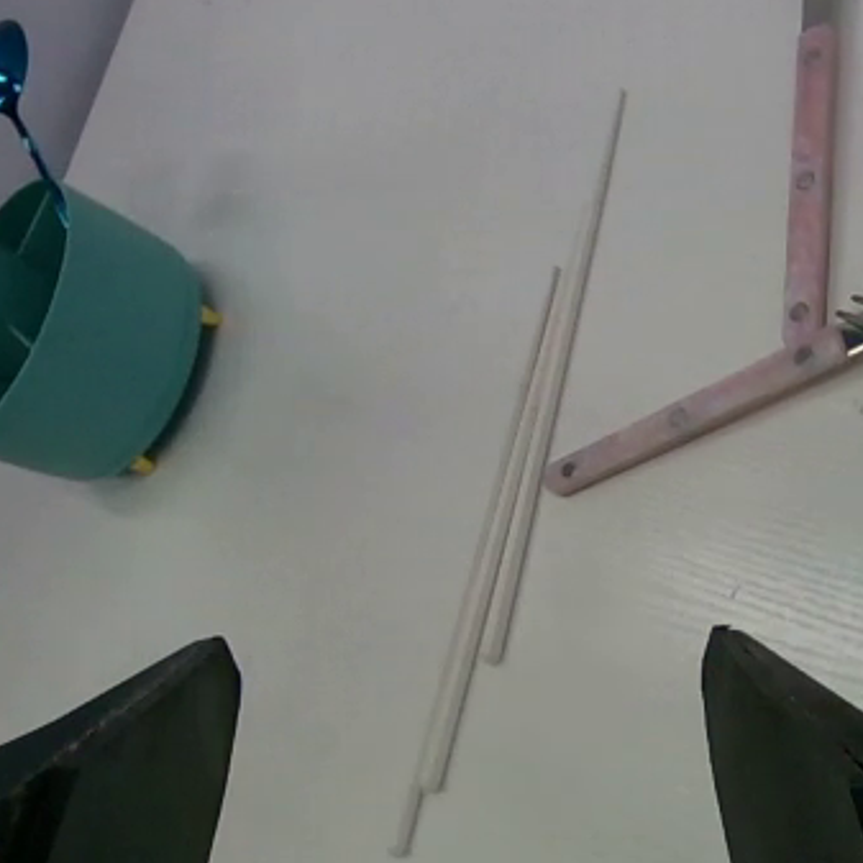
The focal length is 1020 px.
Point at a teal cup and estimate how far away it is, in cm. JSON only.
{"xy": [65, 331], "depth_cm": 47.2}
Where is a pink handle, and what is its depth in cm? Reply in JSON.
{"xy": [815, 57], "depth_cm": 33.6}
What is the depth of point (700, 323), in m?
0.348
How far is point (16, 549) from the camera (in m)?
0.637
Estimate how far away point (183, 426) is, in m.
0.548
